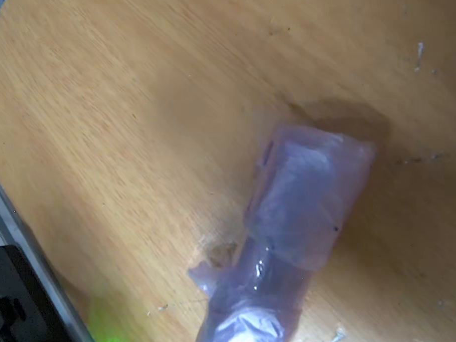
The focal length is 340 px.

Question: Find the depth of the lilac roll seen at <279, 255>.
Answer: 0.133 m

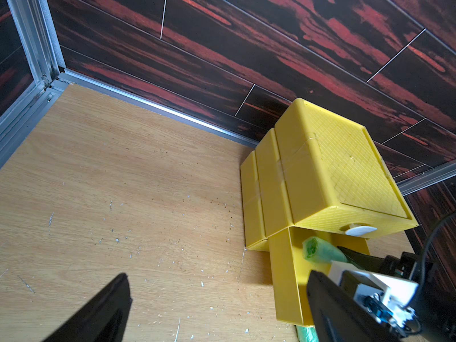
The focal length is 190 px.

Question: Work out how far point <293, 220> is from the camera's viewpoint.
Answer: 0.292 m

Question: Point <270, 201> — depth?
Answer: 0.347 m

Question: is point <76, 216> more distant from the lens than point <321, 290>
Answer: yes

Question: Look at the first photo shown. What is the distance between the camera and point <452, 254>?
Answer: 0.141 m

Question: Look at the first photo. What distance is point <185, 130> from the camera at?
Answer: 0.183 m

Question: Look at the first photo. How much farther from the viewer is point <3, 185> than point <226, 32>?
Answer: 0.053 m

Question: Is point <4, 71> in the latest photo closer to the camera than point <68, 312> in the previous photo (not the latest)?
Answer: no

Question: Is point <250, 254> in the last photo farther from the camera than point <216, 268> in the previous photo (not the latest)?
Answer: yes

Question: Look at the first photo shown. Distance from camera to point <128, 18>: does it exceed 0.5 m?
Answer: no

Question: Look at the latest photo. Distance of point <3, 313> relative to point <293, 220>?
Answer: 0.398 m

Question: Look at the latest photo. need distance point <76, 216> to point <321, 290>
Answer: 0.368 m

